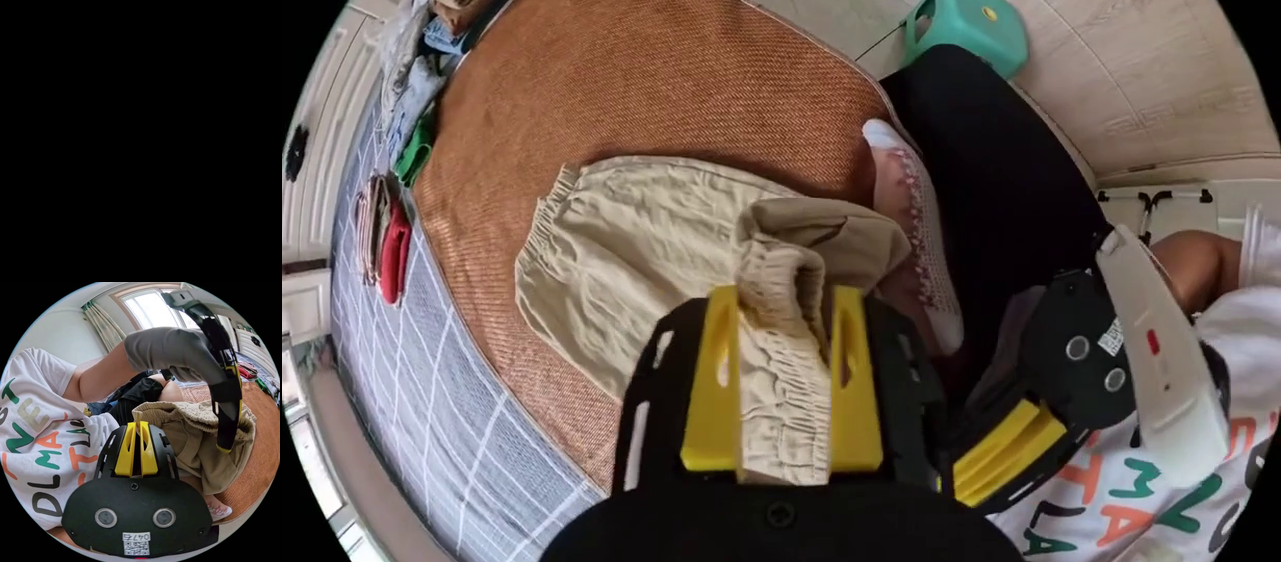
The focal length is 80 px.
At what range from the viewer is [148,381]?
276 millimetres

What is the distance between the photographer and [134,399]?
0.264 meters

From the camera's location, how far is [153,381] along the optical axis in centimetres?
27.3
